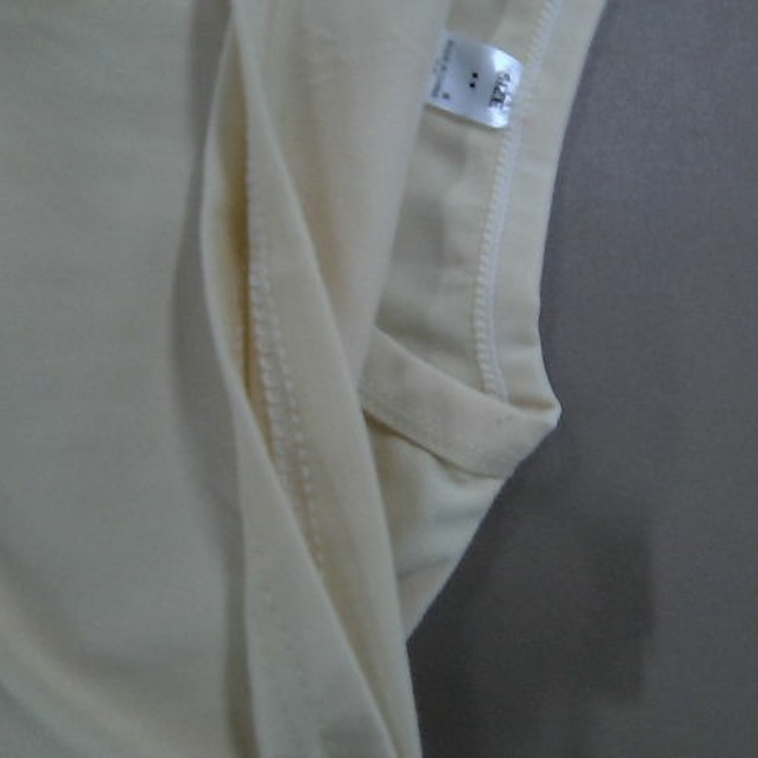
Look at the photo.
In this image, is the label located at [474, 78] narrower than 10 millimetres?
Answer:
No.
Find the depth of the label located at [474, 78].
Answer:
185 millimetres.
